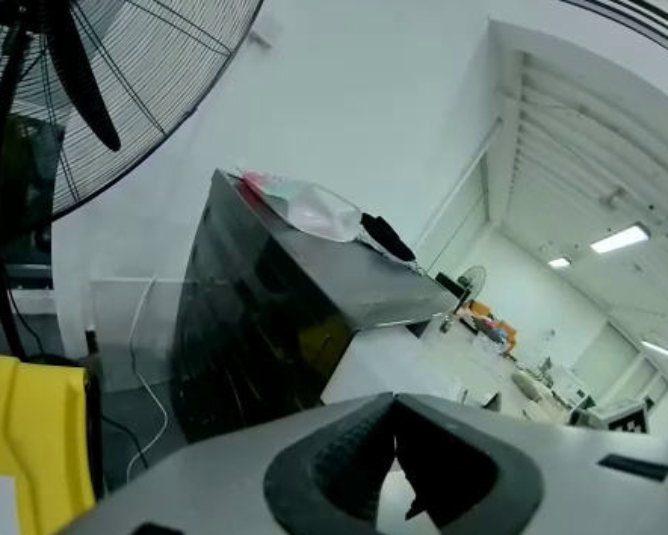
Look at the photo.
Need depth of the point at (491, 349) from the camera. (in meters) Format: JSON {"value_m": 3.91}
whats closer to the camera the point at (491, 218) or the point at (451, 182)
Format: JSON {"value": "point at (451, 182)"}
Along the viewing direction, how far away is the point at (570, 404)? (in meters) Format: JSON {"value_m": 2.80}
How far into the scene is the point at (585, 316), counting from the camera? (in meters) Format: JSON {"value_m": 3.22}
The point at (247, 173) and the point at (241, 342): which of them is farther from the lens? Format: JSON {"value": "point at (247, 173)"}
